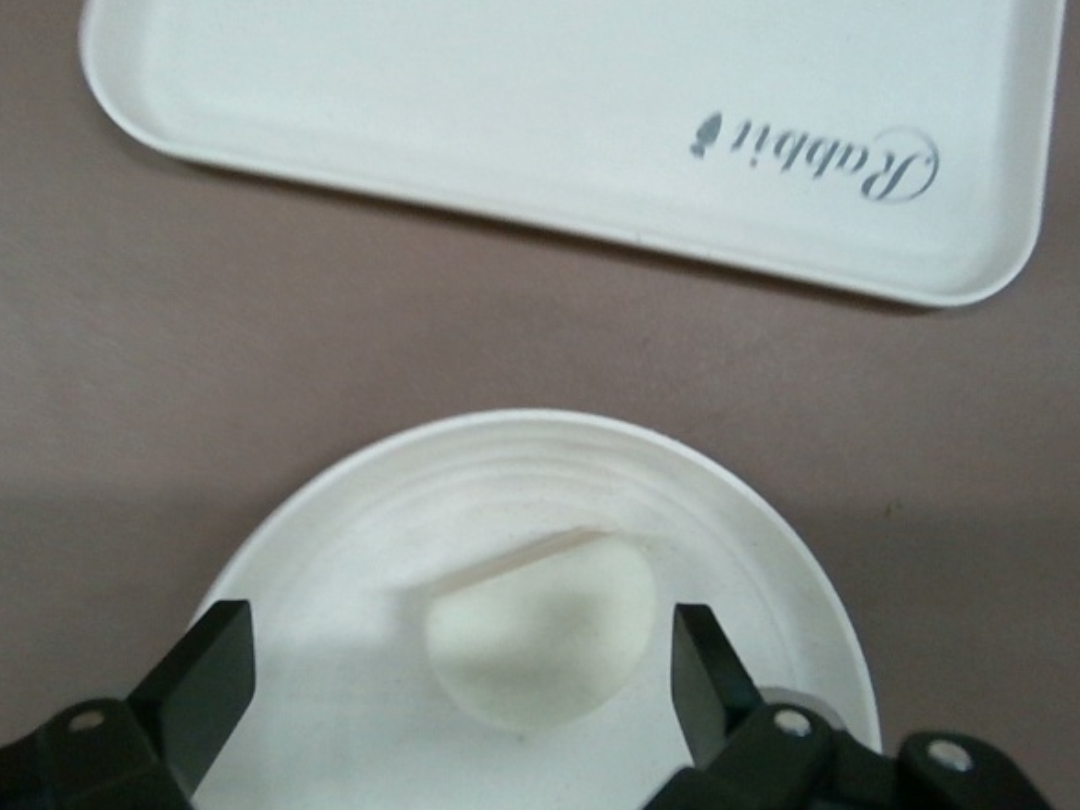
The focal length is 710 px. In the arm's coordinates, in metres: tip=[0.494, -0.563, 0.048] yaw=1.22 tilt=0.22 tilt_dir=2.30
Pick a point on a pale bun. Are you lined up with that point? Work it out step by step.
Pale bun: at (539, 638)
Going straight down, the gripper lands at: (459, 623)
Offset right in the image ≈ 0.021 m
Offset up in the image ≈ -0.004 m
Image right, in the arm's axes = (cos(yaw), sin(yaw)) = (cos(1.22), sin(1.22)) = (0.344, 0.939)
Image up, in the arm's axes = (-sin(yaw), cos(yaw)) = (-0.939, 0.344)
Move = offset right × image right + offset up × image up = 0.021 × (0.344, 0.939) + (-0.004) × (-0.939, 0.344) = (0.011, 0.018) m
New position = tip + move = (0.494, -0.563) + (0.011, 0.018) = (0.505, -0.545) m
Distance to move = √(0.011² + 0.018²) = 0.021 m
Lined up (within 0.02 m)? 0.021 ≥ 0.02, so no
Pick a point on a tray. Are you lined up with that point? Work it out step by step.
Tray: at (467, 78)
Going straight down, the gripper lands at: (459, 623)
Offset right in the image ≈ 0.006 m
Offset up in the image ≈ 0.164 m
Image right, in the arm's axes = (cos(yaw), sin(yaw)) = (cos(1.22), sin(1.22)) = (0.344, 0.939)
Image up, in the arm's axes = (-sin(yaw), cos(yaw)) = (-0.939, 0.344)
Move = offset right × image right + offset up × image up = 0.006 × (0.344, 0.939) + 0.164 × (-0.939, 0.344) = (-0.152, 0.062) m
New position = tip + move = (0.494, -0.563) + (-0.152, 0.062) = (0.342, -0.501) m
Distance to move = √((-0.152)² + 0.062²) = 0.164 m
Lined up (within 0.02 m)? 0.164 ≥ 0.02, so no
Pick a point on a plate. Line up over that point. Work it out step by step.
Plate: at (320, 573)
Going straight down, the gripper lands at: (459, 623)
Offset right in the image ≈ -0.039 m
Offset up in the image ≈ 0.011 m
Image right, in the arm's axes = (cos(yaw), sin(yaw)) = (cos(1.22), sin(1.22)) = (0.344, 0.939)
Image up, in the arm's axes = (-sin(yaw), cos(yaw)) = (-0.939, 0.344)
Move = offset right × image right + offset up × image up = -0.039 × (0.344, 0.939) + 0.011 × (-0.939, 0.344) = (-0.024, -0.033) m
New position = tip + move = (0.494, -0.563) + (-0.024, -0.033) = (0.470, -0.596) m
Distance to move = √((-0.024)² + (-0.033)²) = 0.041 m
Lined up before moving (within 0.02 m)? 0.041 ≥ 0.02, so no
